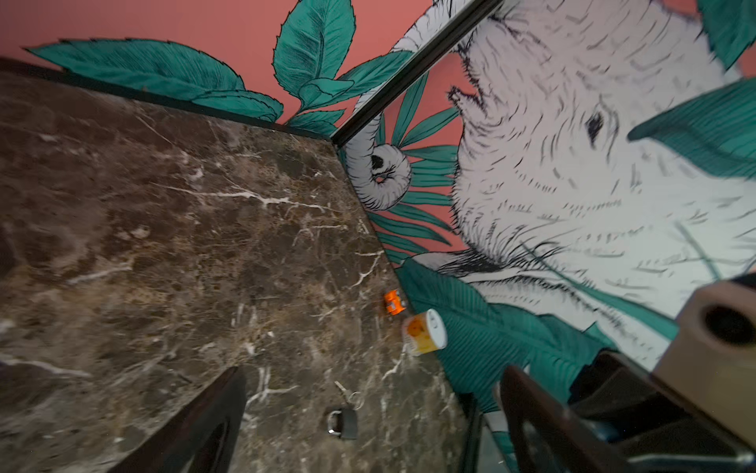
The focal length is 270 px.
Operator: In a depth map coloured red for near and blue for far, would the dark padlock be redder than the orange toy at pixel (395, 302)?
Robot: yes
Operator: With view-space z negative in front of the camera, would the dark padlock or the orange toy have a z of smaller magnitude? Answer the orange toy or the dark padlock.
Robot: the dark padlock
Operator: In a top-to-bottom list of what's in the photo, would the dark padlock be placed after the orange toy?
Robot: yes
